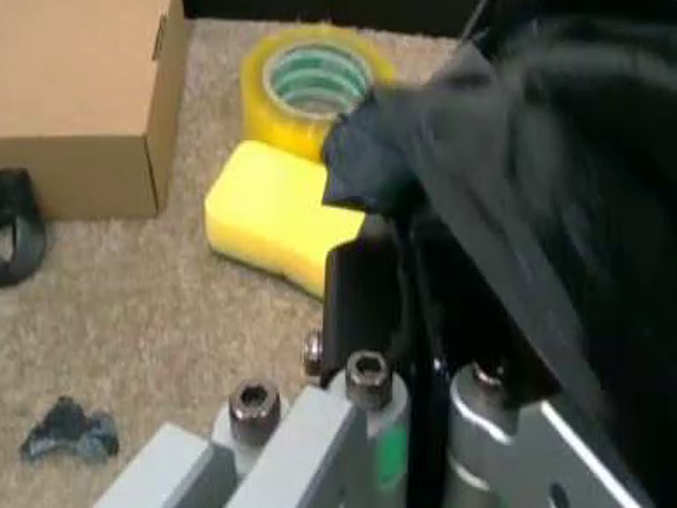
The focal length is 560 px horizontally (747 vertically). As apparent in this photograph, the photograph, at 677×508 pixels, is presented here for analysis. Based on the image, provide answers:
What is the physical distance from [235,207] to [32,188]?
5.24 inches

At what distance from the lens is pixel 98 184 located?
0.372 m

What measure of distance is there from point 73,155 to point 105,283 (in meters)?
0.065

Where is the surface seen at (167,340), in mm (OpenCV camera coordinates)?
(-102, 39, 340)

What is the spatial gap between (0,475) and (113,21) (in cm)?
24.6

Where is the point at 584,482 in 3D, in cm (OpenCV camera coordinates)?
(3.1, 2.2, 7.1)

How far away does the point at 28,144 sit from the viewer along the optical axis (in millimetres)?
352

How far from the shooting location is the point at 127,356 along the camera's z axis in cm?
33.2

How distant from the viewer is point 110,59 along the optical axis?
391 mm

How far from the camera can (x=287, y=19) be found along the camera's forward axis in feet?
1.737

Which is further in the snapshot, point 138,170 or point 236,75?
point 236,75

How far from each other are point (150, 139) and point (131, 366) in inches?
4.40

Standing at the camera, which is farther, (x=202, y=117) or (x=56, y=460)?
(x=202, y=117)

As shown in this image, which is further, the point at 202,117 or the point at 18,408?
the point at 202,117

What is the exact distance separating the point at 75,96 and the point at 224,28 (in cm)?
18.2

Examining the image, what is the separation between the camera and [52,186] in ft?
1.212

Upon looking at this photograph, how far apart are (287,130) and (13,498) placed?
0.226m

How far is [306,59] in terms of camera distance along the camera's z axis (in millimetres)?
440

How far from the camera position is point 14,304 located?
1.135 ft

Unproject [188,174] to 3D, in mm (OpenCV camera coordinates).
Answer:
(-110, -44, 415)

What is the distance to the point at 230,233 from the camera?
1.179 feet
